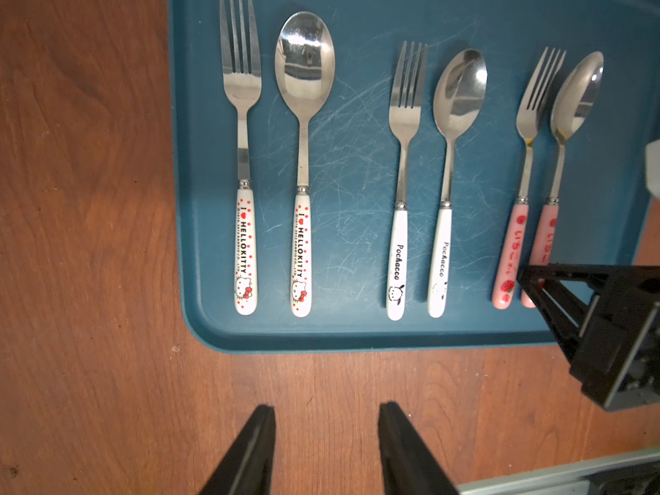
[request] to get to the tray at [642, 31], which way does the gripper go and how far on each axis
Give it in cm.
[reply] 23.8 right, 13.2 up and 19.7 forward
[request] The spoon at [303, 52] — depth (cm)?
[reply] 16.0
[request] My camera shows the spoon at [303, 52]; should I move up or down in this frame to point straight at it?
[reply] up
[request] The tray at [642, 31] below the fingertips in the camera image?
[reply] no
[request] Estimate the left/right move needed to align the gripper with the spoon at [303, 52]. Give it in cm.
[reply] 1.6 left
